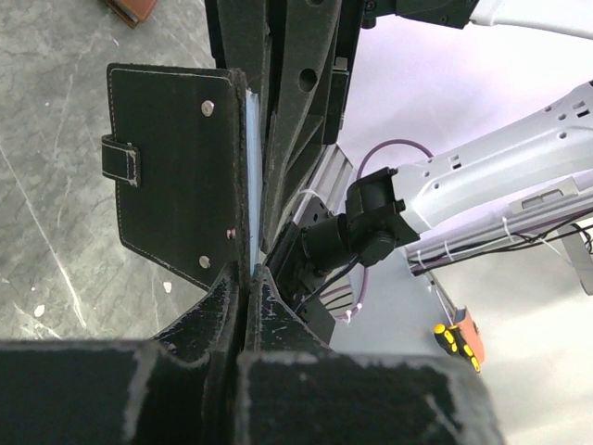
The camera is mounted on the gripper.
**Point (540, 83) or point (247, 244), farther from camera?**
point (540, 83)

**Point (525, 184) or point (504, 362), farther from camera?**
point (504, 362)

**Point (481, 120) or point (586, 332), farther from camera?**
point (586, 332)

